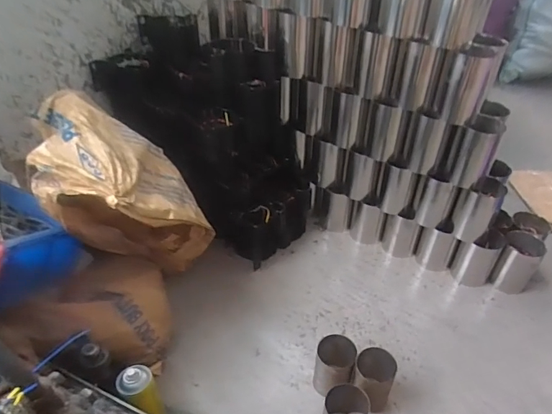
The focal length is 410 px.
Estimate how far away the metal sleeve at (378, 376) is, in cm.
93.2
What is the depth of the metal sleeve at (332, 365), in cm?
95.2
